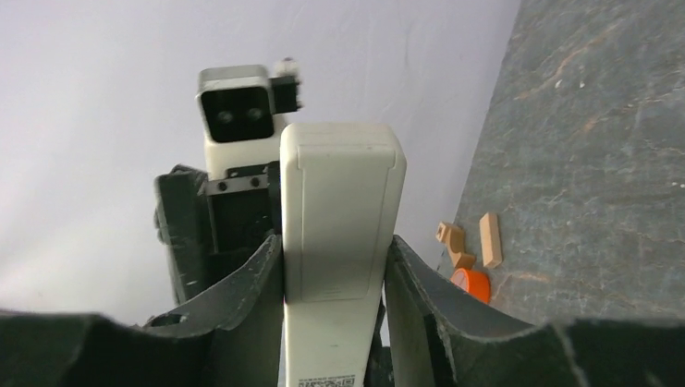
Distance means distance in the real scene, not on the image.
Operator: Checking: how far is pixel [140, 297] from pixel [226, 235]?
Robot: 653mm
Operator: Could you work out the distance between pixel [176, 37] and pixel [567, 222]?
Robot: 661mm
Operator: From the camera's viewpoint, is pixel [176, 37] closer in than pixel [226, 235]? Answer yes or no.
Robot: no
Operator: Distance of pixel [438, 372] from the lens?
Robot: 63mm
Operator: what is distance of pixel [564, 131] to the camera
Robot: 452mm
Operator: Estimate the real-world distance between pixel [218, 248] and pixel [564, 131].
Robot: 401mm
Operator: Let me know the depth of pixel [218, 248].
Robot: 247mm
